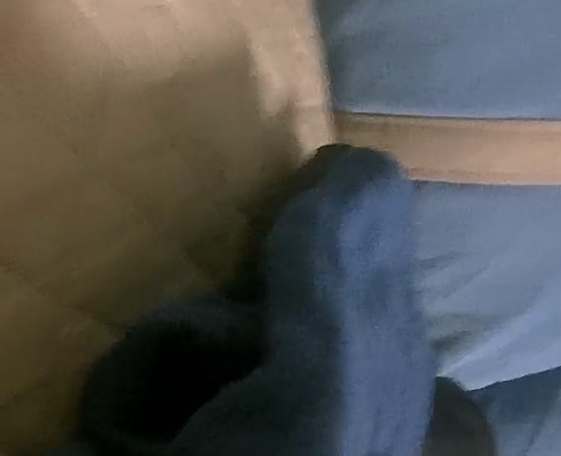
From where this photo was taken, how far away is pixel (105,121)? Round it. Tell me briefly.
The distance between the lens and pixel (105,121) is 0.17 metres.
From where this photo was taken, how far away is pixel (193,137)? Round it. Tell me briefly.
The distance between the lens and pixel (193,137) is 0.23 metres.
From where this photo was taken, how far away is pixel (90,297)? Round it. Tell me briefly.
The distance between the lens and pixel (90,297) is 0.16 metres.
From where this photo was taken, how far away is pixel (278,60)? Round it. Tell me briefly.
The distance between the lens and pixel (278,60) is 0.32 metres.
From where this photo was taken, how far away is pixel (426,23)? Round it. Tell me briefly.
The distance between the lens and pixel (426,23) is 0.35 metres.
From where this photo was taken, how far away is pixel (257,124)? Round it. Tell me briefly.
The distance between the lens and pixel (257,124) is 0.29 metres.
